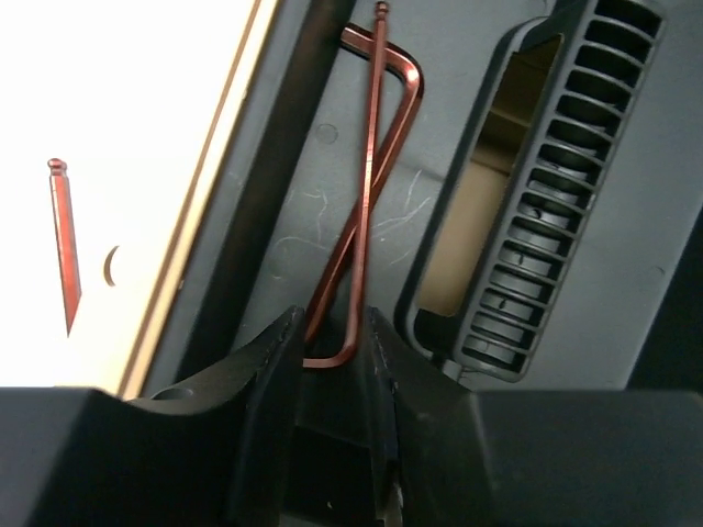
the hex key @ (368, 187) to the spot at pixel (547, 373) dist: 11.4 cm
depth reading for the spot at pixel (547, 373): 18.9 cm
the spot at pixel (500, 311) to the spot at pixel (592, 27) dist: 9.2 cm
